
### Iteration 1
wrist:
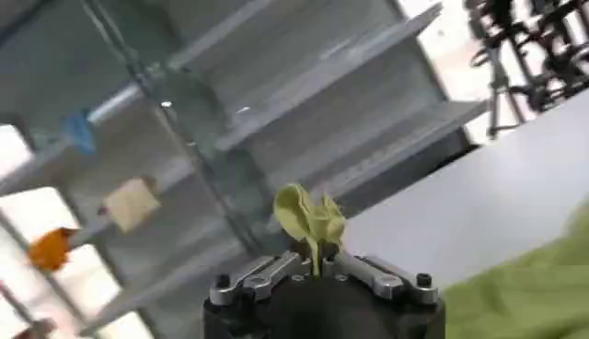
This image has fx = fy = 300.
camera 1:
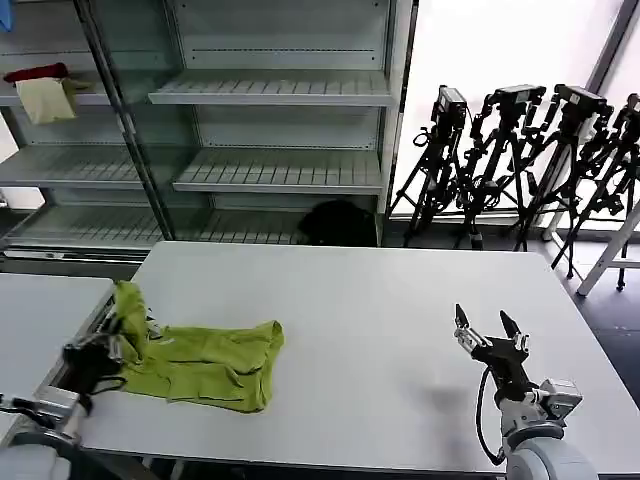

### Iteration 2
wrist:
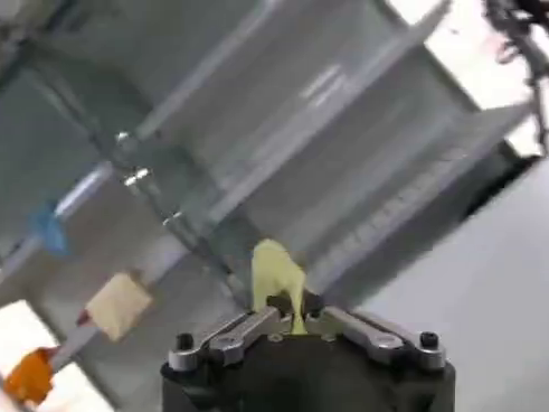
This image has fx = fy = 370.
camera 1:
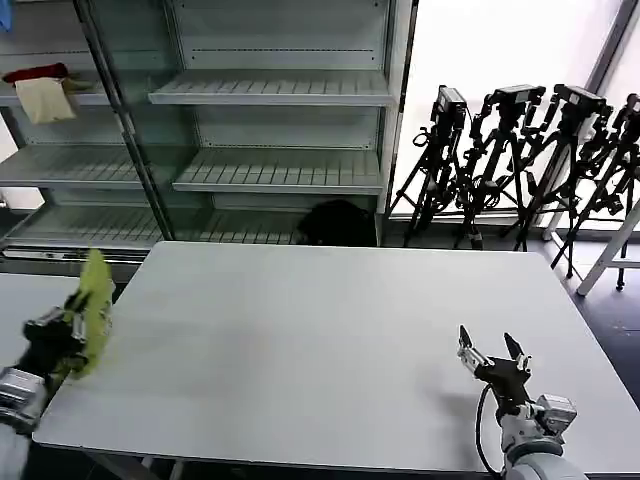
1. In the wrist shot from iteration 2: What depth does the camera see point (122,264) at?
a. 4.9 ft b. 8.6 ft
a
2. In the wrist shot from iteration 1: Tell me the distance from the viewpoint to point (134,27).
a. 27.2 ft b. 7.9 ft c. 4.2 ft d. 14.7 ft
c
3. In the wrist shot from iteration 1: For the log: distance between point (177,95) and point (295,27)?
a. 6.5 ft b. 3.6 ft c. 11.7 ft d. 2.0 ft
d
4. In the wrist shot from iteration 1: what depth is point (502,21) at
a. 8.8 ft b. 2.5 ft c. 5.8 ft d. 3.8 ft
d
